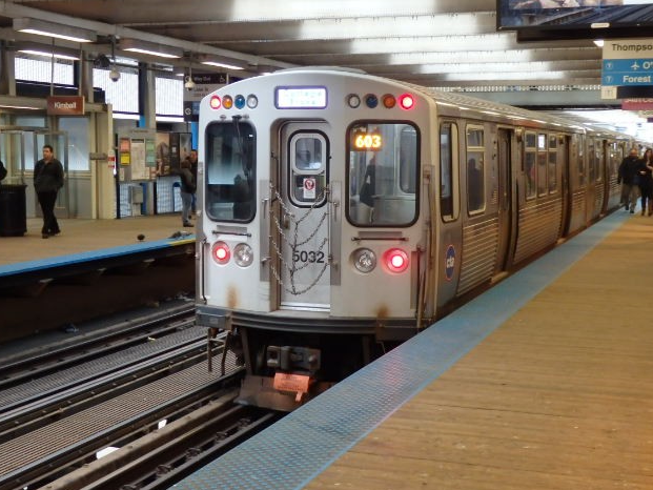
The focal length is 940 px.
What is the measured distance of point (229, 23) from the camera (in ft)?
56.7

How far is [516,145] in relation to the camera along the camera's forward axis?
11375 millimetres

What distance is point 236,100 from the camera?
8.22 metres

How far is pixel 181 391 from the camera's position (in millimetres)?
9313

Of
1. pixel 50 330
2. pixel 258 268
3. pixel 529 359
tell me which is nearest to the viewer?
pixel 529 359

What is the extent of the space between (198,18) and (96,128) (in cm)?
612

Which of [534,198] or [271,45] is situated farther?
[271,45]

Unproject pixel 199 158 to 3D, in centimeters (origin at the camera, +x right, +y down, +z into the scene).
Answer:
(-116, -79, 855)

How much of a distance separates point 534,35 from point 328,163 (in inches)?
109

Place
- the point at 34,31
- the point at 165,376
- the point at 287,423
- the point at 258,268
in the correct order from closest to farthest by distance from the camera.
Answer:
the point at 287,423 → the point at 258,268 → the point at 165,376 → the point at 34,31

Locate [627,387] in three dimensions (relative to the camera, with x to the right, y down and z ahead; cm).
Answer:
(195, 93, 610)

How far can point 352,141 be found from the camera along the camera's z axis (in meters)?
7.92

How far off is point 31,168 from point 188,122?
4.88 m

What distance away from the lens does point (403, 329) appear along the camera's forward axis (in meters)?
7.93

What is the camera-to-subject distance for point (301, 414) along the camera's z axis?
5485 millimetres

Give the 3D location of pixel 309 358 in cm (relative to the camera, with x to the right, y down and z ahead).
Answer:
(-14, 96, 794)

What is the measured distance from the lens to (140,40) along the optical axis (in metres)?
17.8

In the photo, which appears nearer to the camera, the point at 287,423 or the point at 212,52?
the point at 287,423

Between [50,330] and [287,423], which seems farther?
[50,330]

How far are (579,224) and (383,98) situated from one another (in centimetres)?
1128

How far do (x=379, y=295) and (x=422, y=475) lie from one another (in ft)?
11.7

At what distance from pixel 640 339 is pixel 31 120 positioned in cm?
1694

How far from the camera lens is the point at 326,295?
803cm
